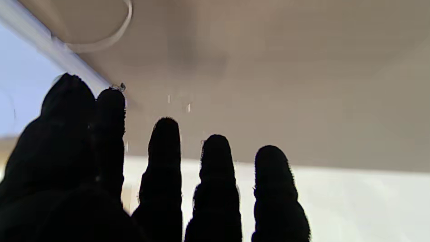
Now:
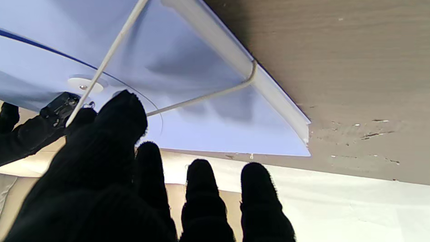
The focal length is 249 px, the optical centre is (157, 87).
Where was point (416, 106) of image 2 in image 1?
[188, 77]
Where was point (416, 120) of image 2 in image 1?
[199, 93]
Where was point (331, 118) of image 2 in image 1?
[152, 94]
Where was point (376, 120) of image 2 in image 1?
[178, 94]
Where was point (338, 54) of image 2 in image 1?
[111, 29]
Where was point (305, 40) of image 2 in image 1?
[83, 15]
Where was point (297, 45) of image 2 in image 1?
[82, 19]
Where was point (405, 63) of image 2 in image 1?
[152, 37]
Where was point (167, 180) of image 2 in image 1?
hidden
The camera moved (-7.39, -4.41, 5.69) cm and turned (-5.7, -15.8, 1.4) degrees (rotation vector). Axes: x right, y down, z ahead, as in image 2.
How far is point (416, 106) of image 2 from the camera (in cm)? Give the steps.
Same point in image 1: (188, 77)
Lens distortion: too large to triangulate
Depth ≈ 15.3 cm
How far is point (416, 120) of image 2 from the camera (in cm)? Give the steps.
Same point in image 1: (199, 93)
Lens distortion: too large to triangulate
Depth ≈ 17.3 cm
